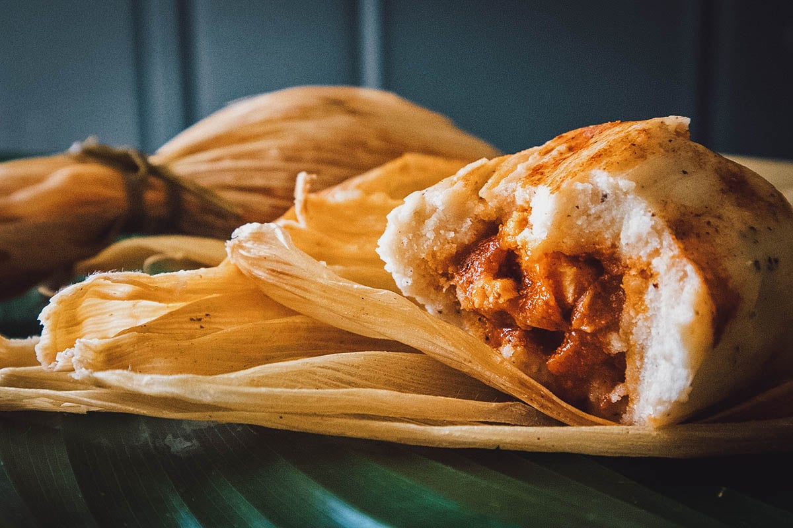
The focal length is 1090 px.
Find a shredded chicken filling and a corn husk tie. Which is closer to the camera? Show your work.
Shredded chicken filling: pixel (551, 318), depth ~ 18.6 cm
Corn husk tie: pixel (137, 183), depth ~ 33.6 cm
Compare the depths: 18.6 < 33.6
Closer to the camera: shredded chicken filling
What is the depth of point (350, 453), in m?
0.184
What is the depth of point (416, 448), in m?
0.185
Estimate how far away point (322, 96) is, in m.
0.383
